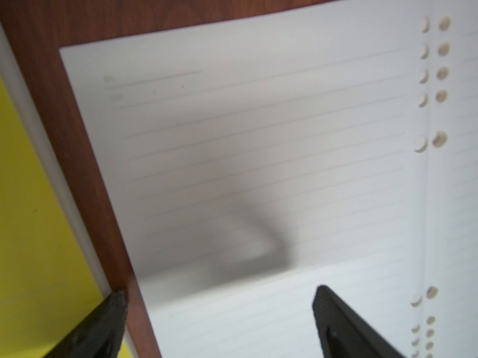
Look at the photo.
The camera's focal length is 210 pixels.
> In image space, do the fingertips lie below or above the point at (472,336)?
Above.
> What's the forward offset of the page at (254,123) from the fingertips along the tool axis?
2.9 centimetres.
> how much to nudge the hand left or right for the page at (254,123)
Right: 1.3 centimetres.
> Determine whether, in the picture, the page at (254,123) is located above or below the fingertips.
Above.
